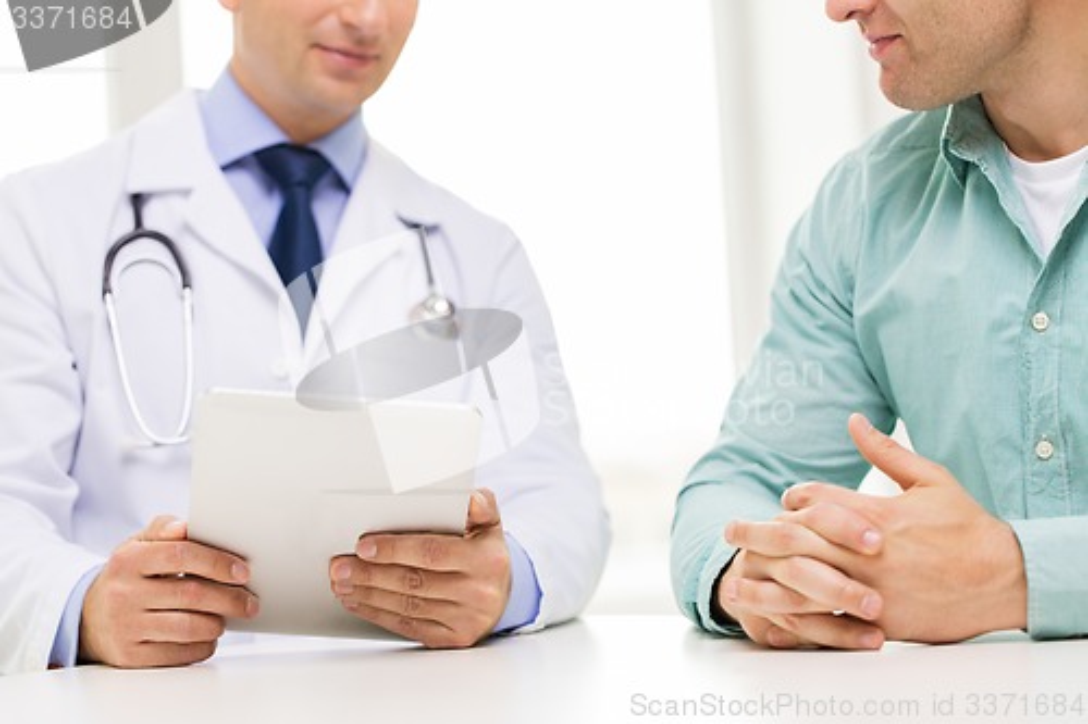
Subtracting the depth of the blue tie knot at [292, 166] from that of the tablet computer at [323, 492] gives -0.45 m.
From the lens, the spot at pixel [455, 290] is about 1.83 m away.
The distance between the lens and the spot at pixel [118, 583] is 1.51 m.
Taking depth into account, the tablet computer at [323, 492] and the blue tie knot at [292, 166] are 0.51 m apart.
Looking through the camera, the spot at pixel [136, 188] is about 1.78 m away.
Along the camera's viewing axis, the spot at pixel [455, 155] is 2.45 m out.
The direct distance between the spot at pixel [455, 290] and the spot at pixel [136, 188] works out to 0.26 m.
